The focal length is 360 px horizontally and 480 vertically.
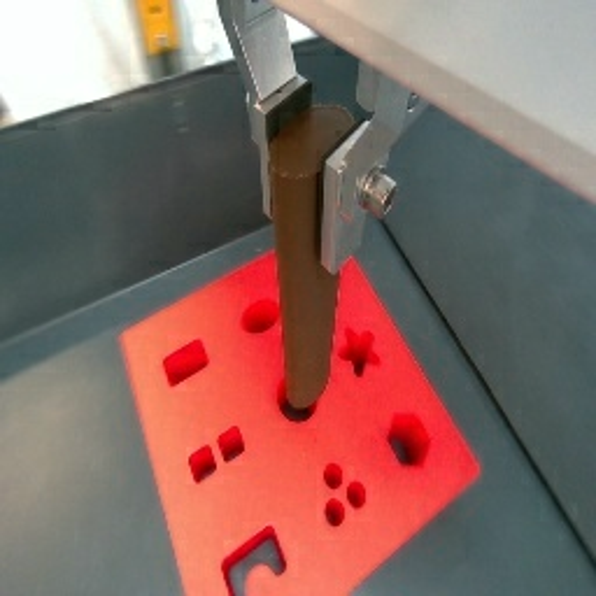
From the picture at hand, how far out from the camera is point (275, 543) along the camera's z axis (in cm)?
28.1

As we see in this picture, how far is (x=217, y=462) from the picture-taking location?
0.28 metres

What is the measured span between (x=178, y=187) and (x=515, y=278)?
1.141ft

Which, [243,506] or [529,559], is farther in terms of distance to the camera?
[529,559]

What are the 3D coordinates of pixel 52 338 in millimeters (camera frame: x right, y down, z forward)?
(-248, 32, 374)

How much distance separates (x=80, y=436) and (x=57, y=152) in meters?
0.19

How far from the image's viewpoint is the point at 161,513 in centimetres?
30.9

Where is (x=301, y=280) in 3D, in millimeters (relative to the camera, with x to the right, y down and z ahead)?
(4, -5, 153)

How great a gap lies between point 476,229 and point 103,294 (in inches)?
15.87

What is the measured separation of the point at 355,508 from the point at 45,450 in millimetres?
277

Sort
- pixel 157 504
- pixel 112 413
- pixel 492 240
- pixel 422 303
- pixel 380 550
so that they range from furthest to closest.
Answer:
pixel 422 303 → pixel 492 240 → pixel 112 413 → pixel 157 504 → pixel 380 550

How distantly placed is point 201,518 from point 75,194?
9.83 inches

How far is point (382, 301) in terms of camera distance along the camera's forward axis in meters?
0.41

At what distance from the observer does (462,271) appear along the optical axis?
389mm

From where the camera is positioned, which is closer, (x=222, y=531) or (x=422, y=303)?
(x=222, y=531)

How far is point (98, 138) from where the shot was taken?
32.8cm

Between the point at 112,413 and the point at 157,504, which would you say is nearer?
the point at 157,504

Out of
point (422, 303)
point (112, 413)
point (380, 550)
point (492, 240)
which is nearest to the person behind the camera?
point (380, 550)

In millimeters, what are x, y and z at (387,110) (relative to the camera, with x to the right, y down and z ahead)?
(28, -40, 104)

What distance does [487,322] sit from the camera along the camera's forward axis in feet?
1.21

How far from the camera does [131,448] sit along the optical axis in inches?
13.03

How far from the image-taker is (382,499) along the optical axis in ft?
0.90

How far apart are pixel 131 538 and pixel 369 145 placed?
0.31 m
